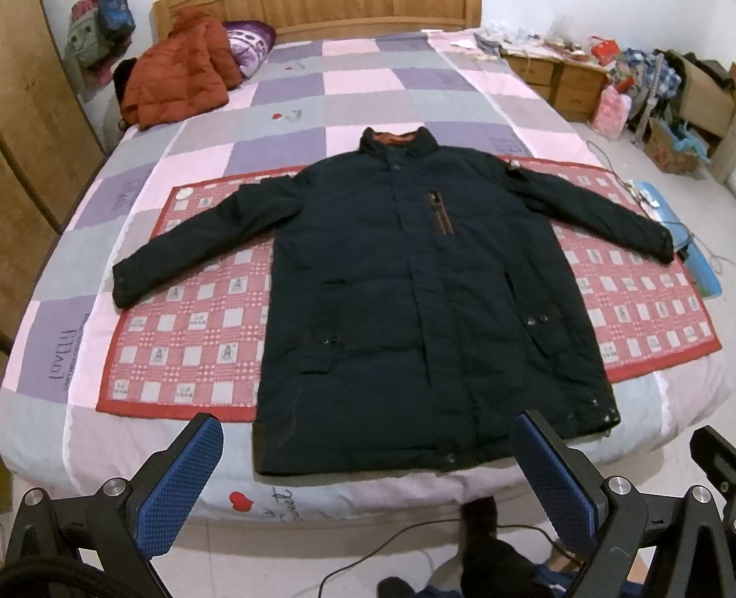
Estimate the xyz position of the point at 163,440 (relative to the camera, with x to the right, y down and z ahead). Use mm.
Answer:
(-396, 263, 423)

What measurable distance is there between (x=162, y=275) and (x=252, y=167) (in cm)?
43.3

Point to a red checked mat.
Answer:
(183, 331)

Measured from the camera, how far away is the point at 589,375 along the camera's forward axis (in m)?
0.44

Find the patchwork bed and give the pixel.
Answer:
(359,87)

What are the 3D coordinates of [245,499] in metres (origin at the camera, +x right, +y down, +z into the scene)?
(-0.212, 0.335, 0.392)

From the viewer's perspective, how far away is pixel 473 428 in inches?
17.14

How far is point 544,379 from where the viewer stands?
46.7 cm

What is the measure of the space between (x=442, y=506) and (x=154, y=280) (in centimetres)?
77.7

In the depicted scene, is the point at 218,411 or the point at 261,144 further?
the point at 261,144

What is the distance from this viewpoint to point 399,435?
0.44 metres

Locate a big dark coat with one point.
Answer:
(423, 294)

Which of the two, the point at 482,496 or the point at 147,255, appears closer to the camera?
the point at 482,496

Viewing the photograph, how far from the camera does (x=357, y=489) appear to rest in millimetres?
409

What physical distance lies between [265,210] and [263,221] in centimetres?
2.7

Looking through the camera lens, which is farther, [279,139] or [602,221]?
[279,139]

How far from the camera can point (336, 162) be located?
29.08 inches

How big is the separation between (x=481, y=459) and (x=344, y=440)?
0.750 ft

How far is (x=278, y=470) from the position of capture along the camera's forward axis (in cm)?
40.8

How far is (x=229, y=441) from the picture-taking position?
0.45 m
